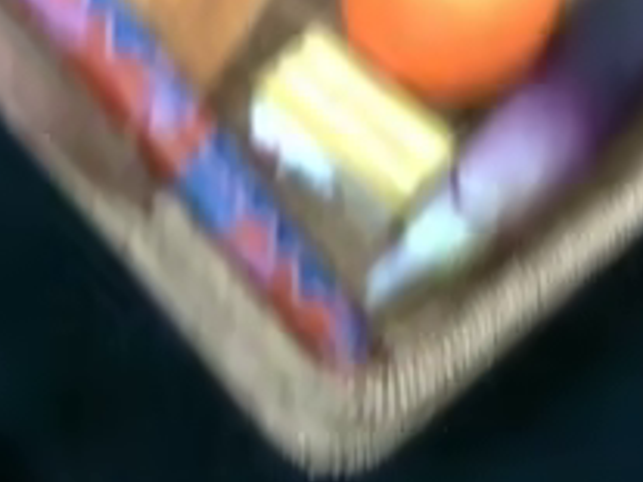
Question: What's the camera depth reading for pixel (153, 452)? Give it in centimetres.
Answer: 31.5 centimetres

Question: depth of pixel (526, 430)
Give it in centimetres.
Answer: 33.0 centimetres

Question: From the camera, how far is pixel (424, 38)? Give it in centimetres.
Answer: 32.5 centimetres

